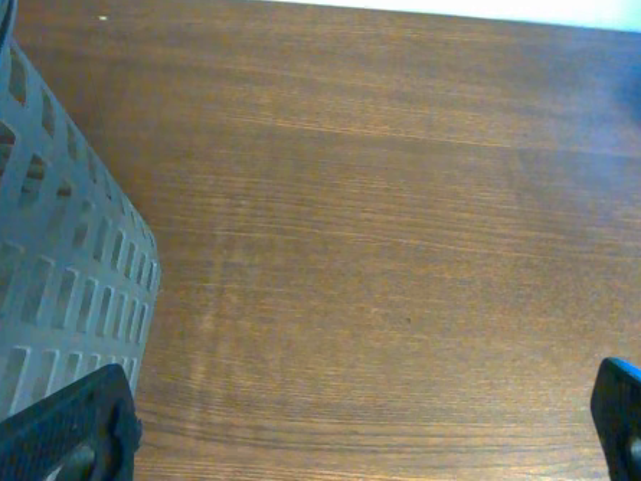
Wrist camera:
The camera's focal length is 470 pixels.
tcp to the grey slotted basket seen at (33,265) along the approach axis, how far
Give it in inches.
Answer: 3.7in
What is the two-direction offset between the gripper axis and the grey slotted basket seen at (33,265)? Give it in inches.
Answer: left 5.5in / down 1.1in
